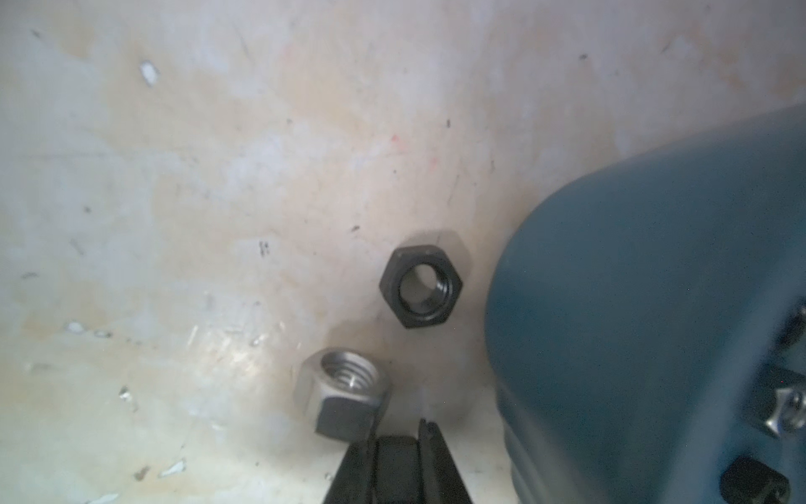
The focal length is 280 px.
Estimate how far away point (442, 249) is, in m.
0.08
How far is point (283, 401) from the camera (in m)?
0.09
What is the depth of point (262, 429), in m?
0.09
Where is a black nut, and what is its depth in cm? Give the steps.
Location: (421, 303)
Edge pixels: (397, 248), (444, 322)
Span in the image = sqrt((444 - 397)^2 + (322 - 248)^2) = 88 px
Actual span ≈ 2.5 cm
Distance from the camera = focal length * actual span / span in the image = 280 * 2.5 / 88 = 8.0 cm
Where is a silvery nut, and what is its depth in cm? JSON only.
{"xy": [342, 387], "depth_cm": 7.5}
